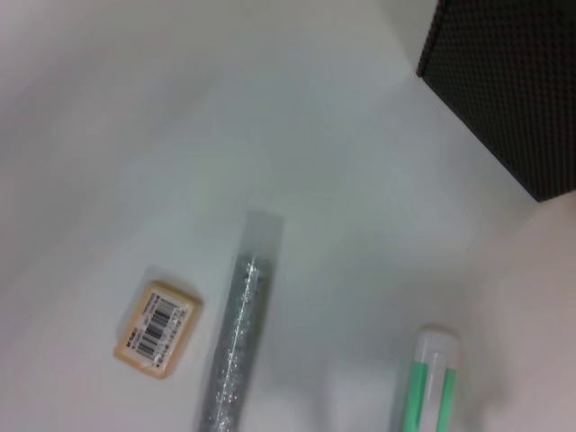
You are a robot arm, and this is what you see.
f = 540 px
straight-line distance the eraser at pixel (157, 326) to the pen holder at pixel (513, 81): 15.2 centimeters.
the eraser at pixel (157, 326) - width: 2.4 centimeters.
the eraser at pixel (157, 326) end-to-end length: 3.4 centimeters.
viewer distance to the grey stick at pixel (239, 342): 20.9 centimeters.
